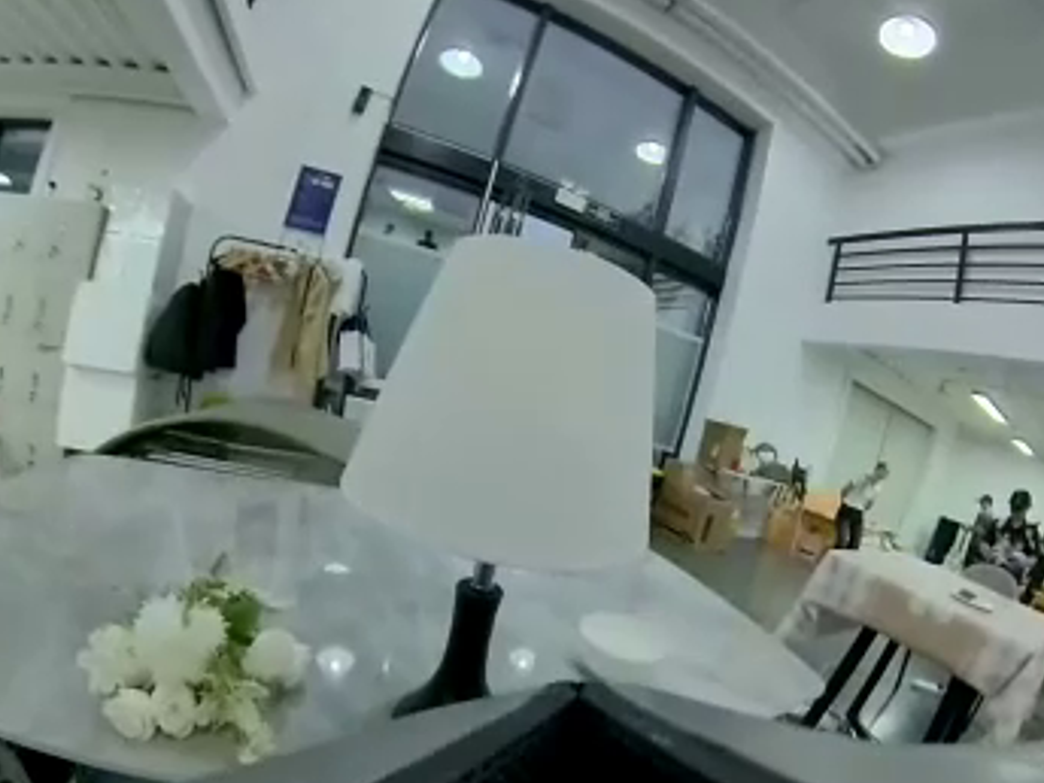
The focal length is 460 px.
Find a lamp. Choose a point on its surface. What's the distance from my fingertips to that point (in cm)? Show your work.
Where the fingertips would meet: at (595, 668), depth ~ 11.0 cm
Lamp: at (505, 444), depth ~ 24.2 cm
Forward = object depth - fingertip depth = 24.2 - 11.0 = 13.2 cm
Right of the fingertips ~ -3.9 cm
Down from the fingertips ~ -6.0 cm
Total distance = sqrt(forward**2 + right**2 + down**2) = sqrt(13.2**2 + (-3.9)**2 + (-6.0)**2) = 15.0 cm
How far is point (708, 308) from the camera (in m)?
4.53
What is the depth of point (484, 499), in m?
0.23
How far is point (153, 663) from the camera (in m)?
0.24
